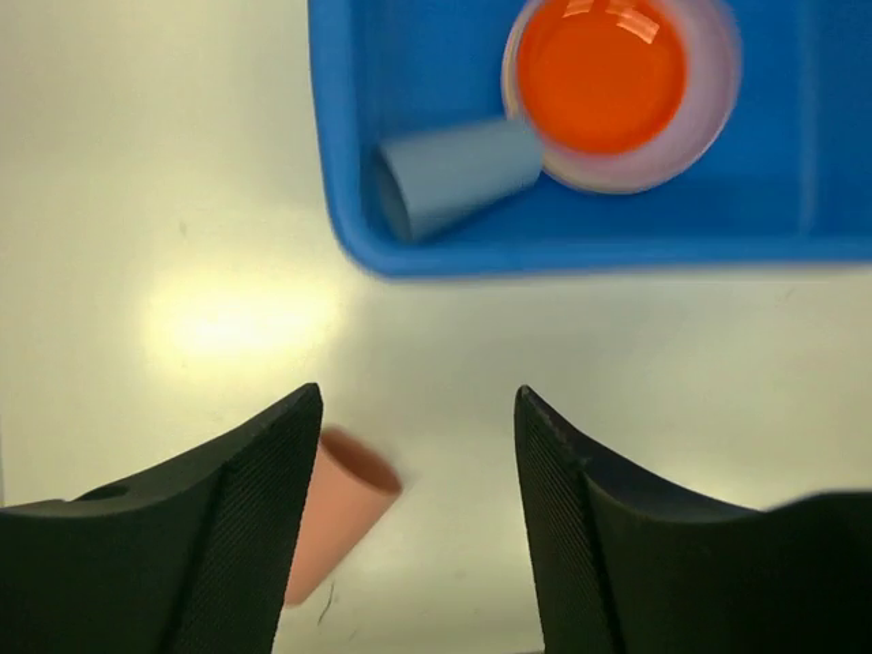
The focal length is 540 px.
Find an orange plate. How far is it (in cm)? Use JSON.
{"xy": [601, 61], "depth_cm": 47.6}
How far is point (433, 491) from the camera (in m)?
0.497
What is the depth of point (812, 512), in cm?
3.5
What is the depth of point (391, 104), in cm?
48.3
